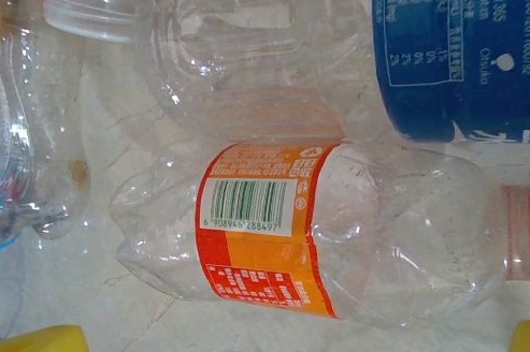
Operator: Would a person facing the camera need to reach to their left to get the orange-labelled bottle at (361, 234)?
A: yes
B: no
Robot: A: yes
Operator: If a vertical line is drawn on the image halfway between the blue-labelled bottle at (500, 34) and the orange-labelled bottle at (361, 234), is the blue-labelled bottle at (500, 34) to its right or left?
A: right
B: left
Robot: A: right
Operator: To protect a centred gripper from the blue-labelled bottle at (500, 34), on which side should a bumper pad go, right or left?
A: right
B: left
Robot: A: right
